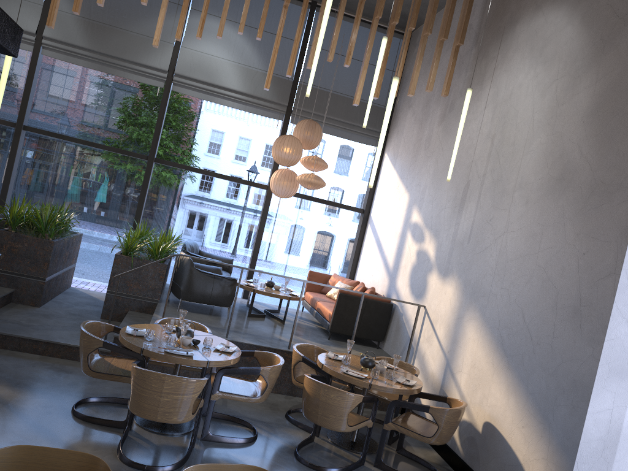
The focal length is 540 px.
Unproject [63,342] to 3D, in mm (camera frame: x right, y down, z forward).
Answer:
(-2750, 1175, 5969)

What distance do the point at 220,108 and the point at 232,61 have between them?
17192 mm

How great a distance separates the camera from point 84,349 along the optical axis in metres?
4.57

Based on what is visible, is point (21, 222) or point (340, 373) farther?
point (21, 222)

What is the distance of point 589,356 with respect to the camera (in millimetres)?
4063

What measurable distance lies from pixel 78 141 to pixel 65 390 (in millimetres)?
5023

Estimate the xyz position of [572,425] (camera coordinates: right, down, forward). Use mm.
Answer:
(1933, 1424, 4067)

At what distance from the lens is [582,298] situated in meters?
4.26

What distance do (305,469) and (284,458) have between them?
0.22m

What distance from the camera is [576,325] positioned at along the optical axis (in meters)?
4.26

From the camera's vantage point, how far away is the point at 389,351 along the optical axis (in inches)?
302

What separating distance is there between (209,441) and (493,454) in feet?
8.34

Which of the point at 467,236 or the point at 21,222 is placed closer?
the point at 467,236

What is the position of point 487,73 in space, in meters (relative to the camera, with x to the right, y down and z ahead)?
(2.13, -1.98, 6.67)

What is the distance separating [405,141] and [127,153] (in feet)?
15.2

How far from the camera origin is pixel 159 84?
908 cm

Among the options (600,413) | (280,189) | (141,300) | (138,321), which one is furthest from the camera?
(280,189)

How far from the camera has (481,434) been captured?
5137 mm

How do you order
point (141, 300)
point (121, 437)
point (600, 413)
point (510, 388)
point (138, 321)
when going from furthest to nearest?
1. point (141, 300)
2. point (138, 321)
3. point (510, 388)
4. point (121, 437)
5. point (600, 413)

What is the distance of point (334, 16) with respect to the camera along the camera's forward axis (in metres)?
9.62

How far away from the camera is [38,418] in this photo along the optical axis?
445cm

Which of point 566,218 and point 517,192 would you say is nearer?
point 566,218

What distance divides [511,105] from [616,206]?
7.20 feet
